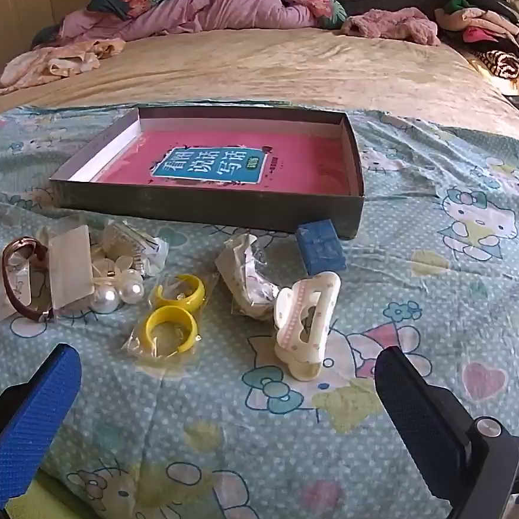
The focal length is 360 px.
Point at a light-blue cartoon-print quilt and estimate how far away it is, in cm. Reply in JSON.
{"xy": [489, 259], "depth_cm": 26.4}
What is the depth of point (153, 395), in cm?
21.2
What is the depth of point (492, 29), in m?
1.06
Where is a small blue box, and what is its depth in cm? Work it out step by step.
Position in the image: (318, 240)
Endpoints: (300, 254), (339, 242)
Size in pixels = sqrt((339 - 300)^2 + (254 - 242)^2) = 41 px
True size ≈ 3.2 cm
Distance from the camera = focal length * true size / size in pixels = 360 * 3.2 / 41 = 28.1 cm
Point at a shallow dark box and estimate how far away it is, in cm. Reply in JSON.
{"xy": [216, 203], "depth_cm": 30.8}
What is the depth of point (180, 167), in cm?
40.6
